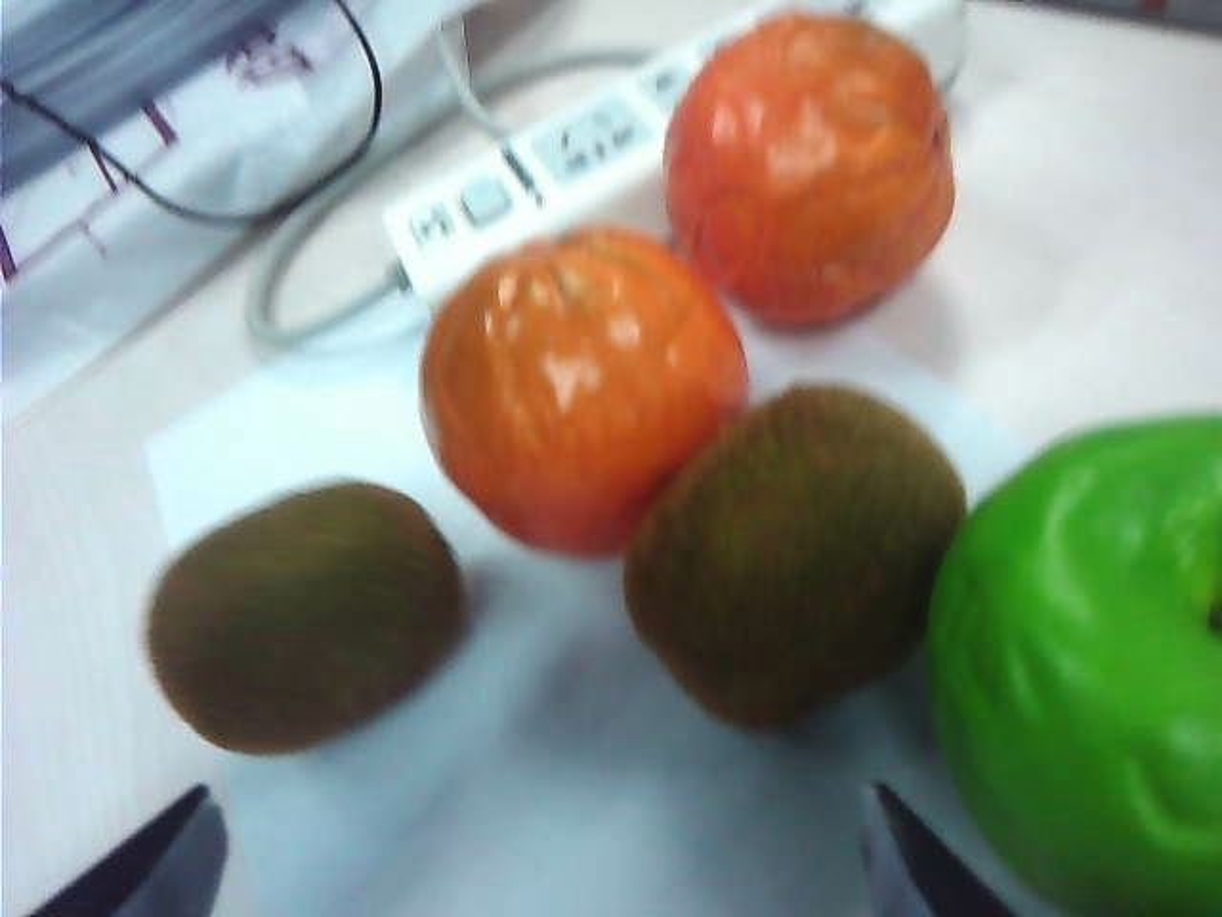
To get the white power strip sharp after focusing on the kiwi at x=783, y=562, would the focus have to move farther out? Answer: Yes.
If I drag the kiwi straight away from the white power strip, which way does it move in the image, right or left? Answer: Right.
If the camera image is displayed rotated a half-turn, which side, left or right, would the kiwi be on relative to the white power strip? Answer: Left.
If a depth map placed the kiwi at the distance where the white power strip really is, would the mapped distance for the kiwi be too low or too high? Answer: Too high.
If detections are sorted by top-left-origin y in descending order, which comes first, the kiwi or the white power strip? Answer: The kiwi.
